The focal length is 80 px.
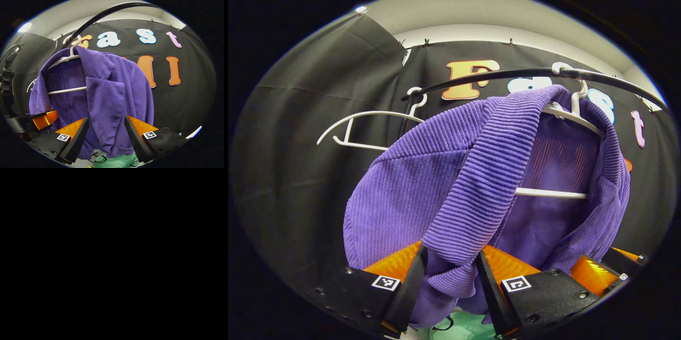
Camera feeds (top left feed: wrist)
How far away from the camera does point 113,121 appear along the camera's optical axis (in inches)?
6.86

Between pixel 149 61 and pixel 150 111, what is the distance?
536mm

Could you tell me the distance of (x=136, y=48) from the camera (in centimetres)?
59.9

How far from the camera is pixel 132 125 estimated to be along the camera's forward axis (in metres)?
0.098

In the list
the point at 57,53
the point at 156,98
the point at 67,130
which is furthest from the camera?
the point at 156,98

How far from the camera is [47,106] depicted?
0.454 feet

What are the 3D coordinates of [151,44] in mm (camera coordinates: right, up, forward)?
(409, 445, 567)

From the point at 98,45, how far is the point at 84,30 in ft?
1.257

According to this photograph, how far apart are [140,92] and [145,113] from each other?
0.088 metres

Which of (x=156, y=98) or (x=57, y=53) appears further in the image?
(x=156, y=98)

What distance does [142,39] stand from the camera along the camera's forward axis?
58.4cm

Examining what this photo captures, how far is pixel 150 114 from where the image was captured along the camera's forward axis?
20.4 centimetres

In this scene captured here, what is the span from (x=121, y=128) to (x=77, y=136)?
15.5cm

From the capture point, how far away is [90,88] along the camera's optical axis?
0.538ft

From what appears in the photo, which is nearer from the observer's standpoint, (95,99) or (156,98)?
(95,99)

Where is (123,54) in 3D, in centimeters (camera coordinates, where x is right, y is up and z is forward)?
(10.4, 29.7, 61.6)

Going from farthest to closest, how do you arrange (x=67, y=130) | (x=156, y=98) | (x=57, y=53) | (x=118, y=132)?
(x=156, y=98) → (x=118, y=132) → (x=57, y=53) → (x=67, y=130)

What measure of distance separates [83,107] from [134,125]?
0.536 ft

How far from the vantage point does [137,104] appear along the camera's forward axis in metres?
0.197

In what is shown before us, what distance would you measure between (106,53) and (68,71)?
12.7 centimetres

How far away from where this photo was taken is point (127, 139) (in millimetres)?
184

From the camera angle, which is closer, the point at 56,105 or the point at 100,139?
the point at 100,139

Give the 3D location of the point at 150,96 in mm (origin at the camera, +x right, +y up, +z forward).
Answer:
(117, -41, 203)
